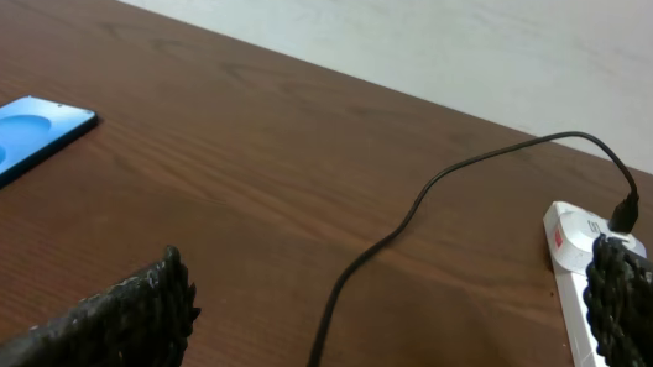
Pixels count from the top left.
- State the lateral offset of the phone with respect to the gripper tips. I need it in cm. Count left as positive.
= +30.7
